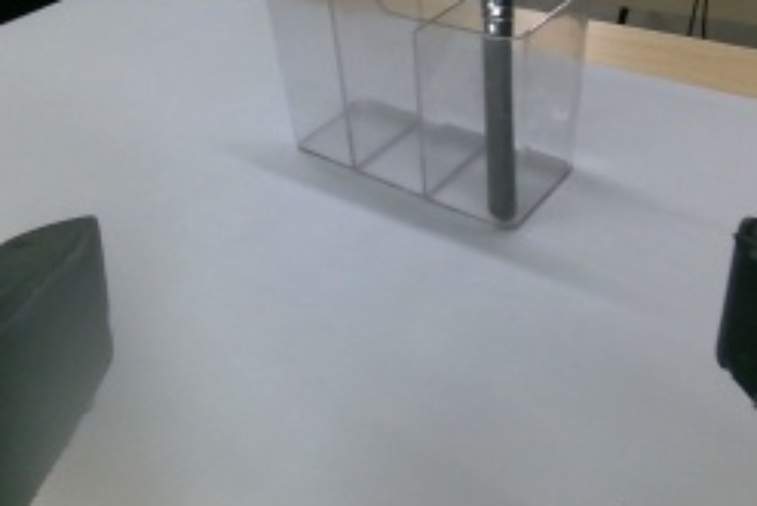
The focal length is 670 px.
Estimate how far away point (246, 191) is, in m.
0.32
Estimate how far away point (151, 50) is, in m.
0.47
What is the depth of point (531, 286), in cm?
24.5
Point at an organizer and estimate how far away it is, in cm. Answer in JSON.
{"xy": [427, 62], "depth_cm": 24.9}
